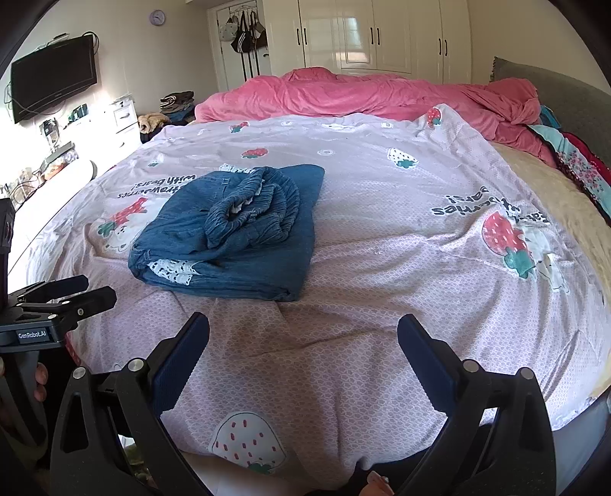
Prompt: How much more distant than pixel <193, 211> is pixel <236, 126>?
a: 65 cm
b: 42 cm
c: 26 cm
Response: b

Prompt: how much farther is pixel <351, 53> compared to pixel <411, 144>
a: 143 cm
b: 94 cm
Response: a

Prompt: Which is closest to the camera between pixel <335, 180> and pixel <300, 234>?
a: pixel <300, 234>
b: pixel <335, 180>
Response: a

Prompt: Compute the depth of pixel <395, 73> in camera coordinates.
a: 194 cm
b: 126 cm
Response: a

